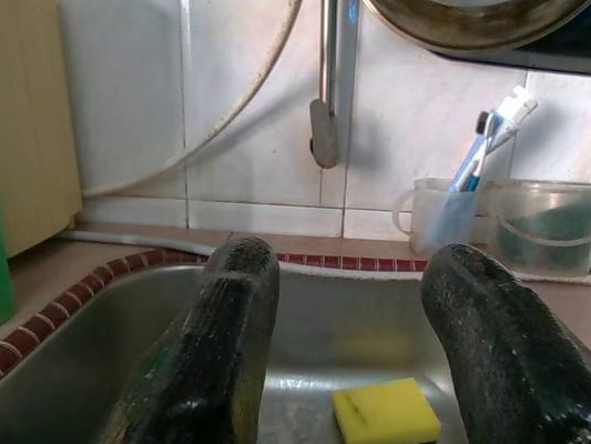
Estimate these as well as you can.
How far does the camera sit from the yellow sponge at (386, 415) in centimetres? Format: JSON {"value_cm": 43.6}
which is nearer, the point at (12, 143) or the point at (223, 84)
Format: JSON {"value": "point at (12, 143)"}
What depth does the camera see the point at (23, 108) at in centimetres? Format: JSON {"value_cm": 41.3}
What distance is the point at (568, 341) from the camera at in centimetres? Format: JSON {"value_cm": 6.3}
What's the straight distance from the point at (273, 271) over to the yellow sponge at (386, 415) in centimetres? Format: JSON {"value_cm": 39.7}
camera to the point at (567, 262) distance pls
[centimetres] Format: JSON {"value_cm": 41.4}
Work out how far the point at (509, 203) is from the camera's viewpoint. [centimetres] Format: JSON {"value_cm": 42.2}
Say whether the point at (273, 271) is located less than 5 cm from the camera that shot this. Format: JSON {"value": false}
